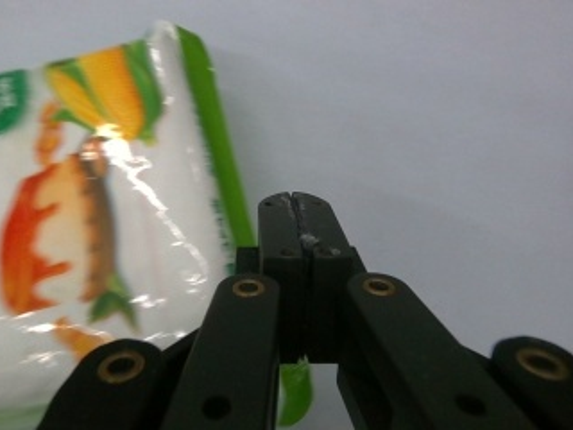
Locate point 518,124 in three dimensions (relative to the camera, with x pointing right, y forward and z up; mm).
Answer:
(100, 172, 39)

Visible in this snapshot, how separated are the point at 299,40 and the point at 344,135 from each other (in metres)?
0.06

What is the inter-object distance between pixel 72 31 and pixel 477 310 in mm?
230

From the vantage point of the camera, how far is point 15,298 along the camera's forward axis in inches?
5.58

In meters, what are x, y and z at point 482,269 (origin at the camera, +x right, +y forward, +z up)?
(0.074, 0.151, -0.021)

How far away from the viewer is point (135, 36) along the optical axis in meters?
0.20

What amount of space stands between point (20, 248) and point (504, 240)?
7.38 inches

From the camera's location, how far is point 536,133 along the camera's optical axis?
170 millimetres

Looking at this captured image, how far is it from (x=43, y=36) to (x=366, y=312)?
0.724 ft

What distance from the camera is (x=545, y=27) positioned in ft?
0.62

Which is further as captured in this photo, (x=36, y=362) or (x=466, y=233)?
(x=466, y=233)

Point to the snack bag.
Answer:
(51,223)

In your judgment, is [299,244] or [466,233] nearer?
[299,244]

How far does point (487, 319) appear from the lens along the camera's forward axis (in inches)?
5.69

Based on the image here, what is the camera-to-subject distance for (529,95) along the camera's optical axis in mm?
177

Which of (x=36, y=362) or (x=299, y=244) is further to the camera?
(x=36, y=362)

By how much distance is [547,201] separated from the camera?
16.0cm

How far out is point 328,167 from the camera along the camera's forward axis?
0.544ft
